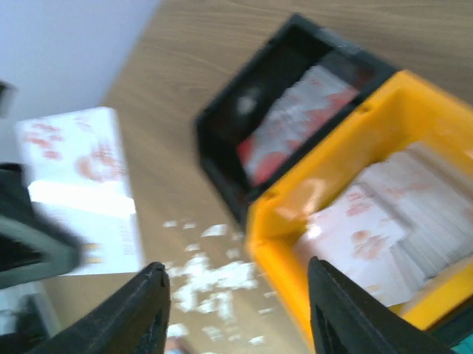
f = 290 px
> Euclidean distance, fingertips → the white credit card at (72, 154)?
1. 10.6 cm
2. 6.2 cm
1
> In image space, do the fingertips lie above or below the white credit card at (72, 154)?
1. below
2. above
1
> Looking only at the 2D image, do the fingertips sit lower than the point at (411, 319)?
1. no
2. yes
1
